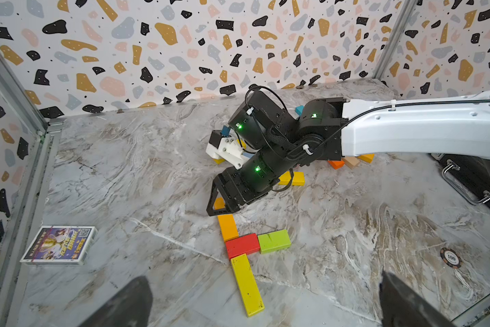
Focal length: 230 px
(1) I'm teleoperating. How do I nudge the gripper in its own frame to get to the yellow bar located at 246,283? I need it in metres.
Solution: 0.03 left; 0.27 down; 0.19 forward
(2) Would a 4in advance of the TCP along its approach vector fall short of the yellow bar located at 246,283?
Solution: yes
